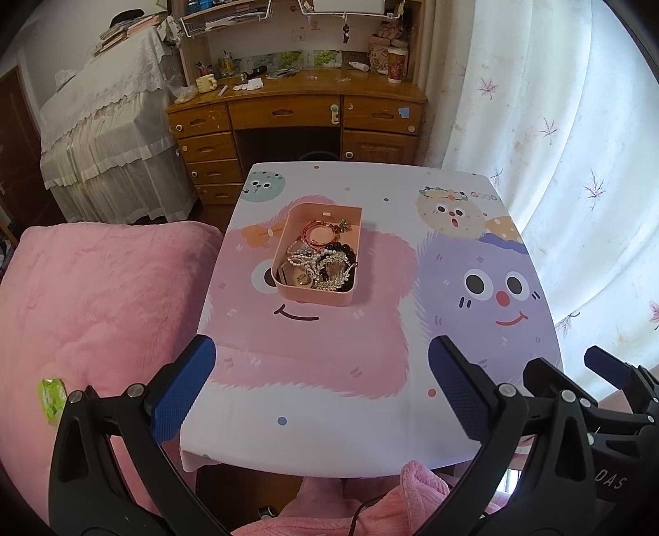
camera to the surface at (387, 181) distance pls Looks like 572 mm.
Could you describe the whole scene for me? Two black robotic grippers reach in over a table whose white cover is printed with smiling, fuzzy cartoon characters, and a pink tray of bracelets and beads rests on it. A plush pink surface with a small green packet is on the left, and pale curtains with a scattered flower-like pattern hang on the right. Behind the table is a wooden desk with drawers and assorted items on top, beside something draped in white lacy fabric.
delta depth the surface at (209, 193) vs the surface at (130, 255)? Something like 709 mm.
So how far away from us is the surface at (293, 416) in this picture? The camera is 294 mm from the surface at (293, 416).
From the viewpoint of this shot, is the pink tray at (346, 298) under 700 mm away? yes
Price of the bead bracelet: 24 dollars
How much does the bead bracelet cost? The bead bracelet costs 24 dollars.
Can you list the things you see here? There is a table with a cartoon cover, a pink tray of jewelry, two black grippers, a pink bed or sofa cover, a wooden desk, a green packet and white curtains.
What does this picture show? It shows a bedroom seen from above a table with a cartoon-patterned cover, where a pink tray of jewelry sits between two black robotic grippers.
